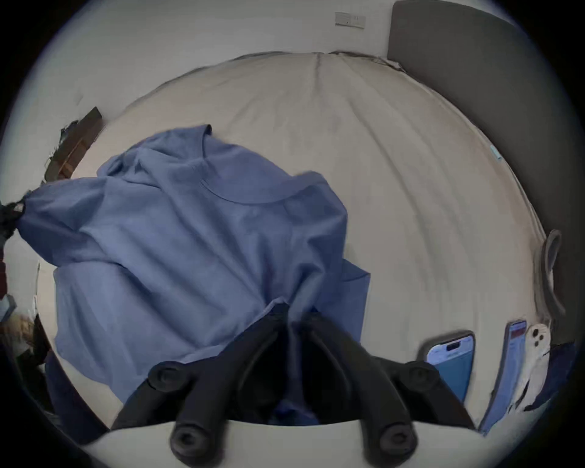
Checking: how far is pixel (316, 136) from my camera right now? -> 7.8 in.
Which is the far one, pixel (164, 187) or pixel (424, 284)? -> Pixel (164, 187).
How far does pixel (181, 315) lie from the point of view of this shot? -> 4.7 in.
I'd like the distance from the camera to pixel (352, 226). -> 5.7 in.
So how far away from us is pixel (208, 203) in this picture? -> 6.1 in.
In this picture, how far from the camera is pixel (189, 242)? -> 5.5 in.
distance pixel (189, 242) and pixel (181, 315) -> 2.6 in.
